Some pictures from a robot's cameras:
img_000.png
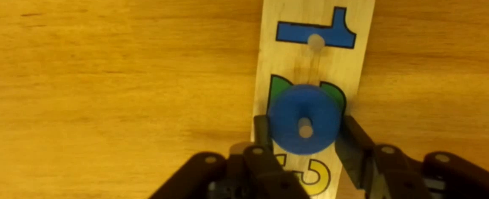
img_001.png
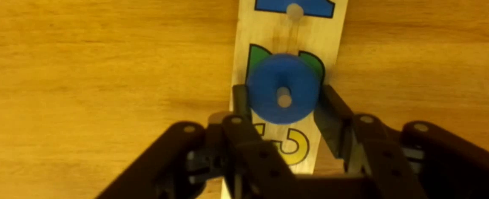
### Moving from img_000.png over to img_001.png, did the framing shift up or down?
down

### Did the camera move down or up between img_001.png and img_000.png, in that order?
up

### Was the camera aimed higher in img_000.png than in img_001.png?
yes

